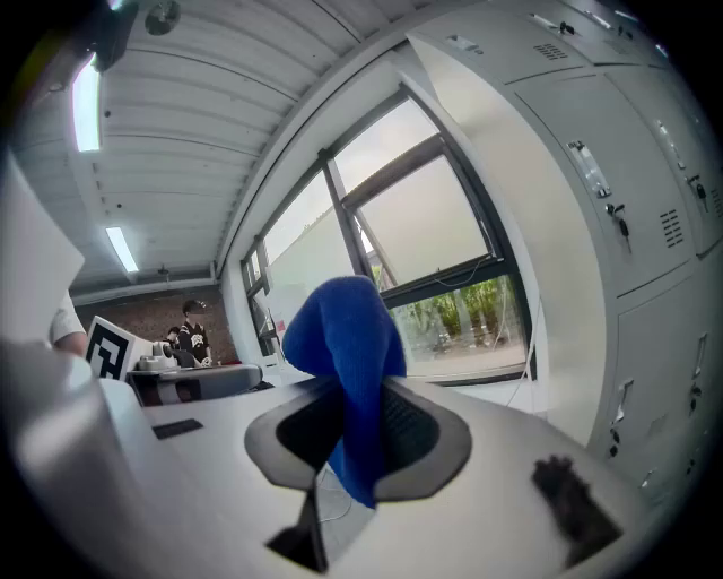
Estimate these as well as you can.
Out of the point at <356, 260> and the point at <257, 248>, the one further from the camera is the point at <257, 248>.
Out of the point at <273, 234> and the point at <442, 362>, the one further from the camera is the point at <273, 234>.
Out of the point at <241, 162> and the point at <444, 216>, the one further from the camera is the point at <241, 162>.
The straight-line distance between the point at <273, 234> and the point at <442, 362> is 2.46 m.
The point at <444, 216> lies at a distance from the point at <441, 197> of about 0.14 m.
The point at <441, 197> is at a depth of 1.02 m.
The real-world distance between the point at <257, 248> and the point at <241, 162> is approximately 1.25 m.
